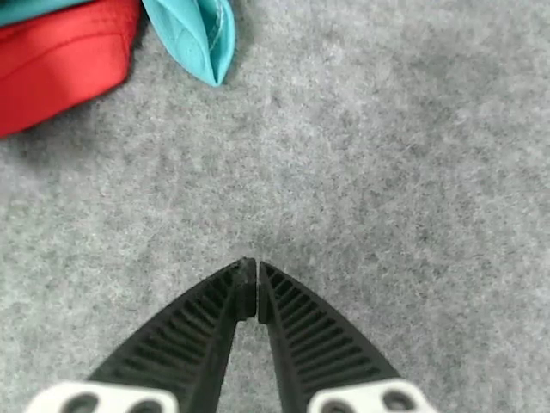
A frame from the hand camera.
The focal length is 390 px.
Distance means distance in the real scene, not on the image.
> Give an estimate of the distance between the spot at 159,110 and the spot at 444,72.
A string stretched from the spot at 159,110 to the spot at 444,72 would measure 0.107m.
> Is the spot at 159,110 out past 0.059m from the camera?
yes
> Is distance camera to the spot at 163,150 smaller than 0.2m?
yes
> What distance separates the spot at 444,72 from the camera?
Judging by eye, the spot at 444,72 is 0.147m from the camera.
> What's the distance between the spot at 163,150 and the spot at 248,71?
The vector from the spot at 163,150 to the spot at 248,71 has a length of 0.042m.
